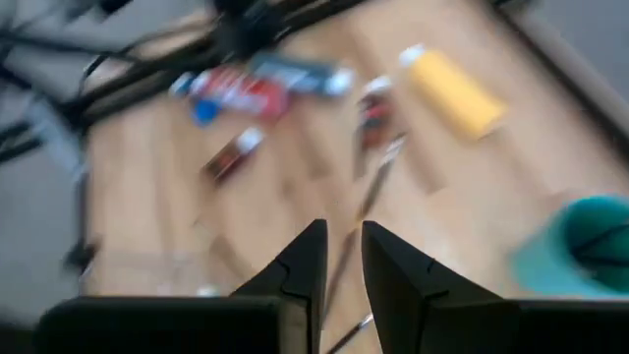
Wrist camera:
1. If the teal cup slides right in the image, does the sideways gap between it and the yellow bottle at (452, 90) get smaller?
no
2. After a vertical cut through the gripper's center, which piece, right or left, should I keep to hold on to the teal cup?
right
3. Which is nearer to bumping into the top border of the picture: the yellow bottle at (452, 90) or the teal cup?
the yellow bottle
